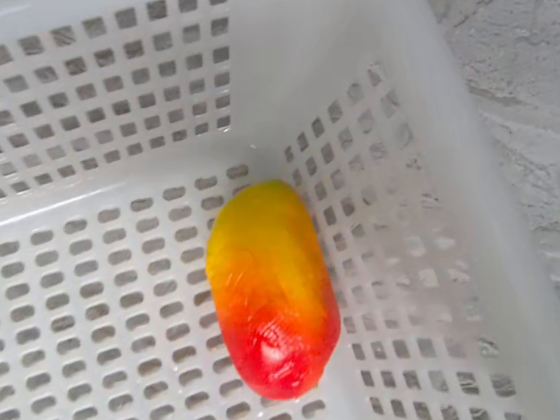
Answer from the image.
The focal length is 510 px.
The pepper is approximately 1.8 inches in width.
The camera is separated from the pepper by 7.5 inches.
